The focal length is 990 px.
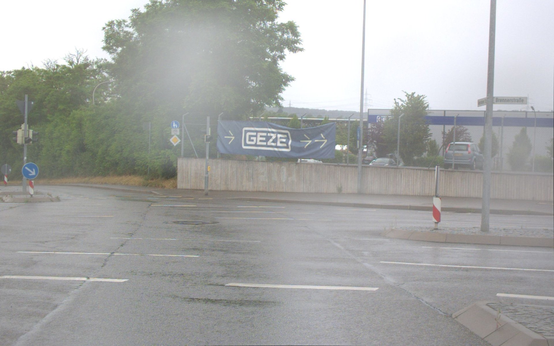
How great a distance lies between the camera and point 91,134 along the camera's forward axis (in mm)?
79899

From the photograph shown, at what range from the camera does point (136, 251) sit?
52.7 ft

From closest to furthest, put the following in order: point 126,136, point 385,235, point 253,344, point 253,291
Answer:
point 253,344 < point 253,291 < point 385,235 < point 126,136

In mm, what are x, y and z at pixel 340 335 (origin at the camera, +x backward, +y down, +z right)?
(-8514, 1420, 567)

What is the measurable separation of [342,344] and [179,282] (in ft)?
14.4

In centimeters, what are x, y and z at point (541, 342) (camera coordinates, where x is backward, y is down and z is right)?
(-758, 132, 204)

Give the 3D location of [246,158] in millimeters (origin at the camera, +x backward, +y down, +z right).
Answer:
(-44395, -480, -1274)

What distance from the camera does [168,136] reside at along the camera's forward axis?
52.8 m

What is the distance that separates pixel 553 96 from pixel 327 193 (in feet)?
69.5

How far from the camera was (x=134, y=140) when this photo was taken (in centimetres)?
6510

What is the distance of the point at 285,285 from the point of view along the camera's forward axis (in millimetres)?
11972

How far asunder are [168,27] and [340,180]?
14230 mm

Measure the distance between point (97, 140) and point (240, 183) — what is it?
3355cm

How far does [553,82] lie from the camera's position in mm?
19493

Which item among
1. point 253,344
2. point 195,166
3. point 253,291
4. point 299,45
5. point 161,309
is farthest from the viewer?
point 299,45

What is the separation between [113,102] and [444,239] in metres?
55.9

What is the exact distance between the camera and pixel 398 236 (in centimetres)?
1971

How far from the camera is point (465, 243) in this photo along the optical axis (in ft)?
61.0

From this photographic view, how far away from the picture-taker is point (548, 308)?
34.1 feet

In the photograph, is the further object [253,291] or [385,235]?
[385,235]

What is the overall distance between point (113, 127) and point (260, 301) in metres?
62.9

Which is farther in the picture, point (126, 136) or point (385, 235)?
point (126, 136)
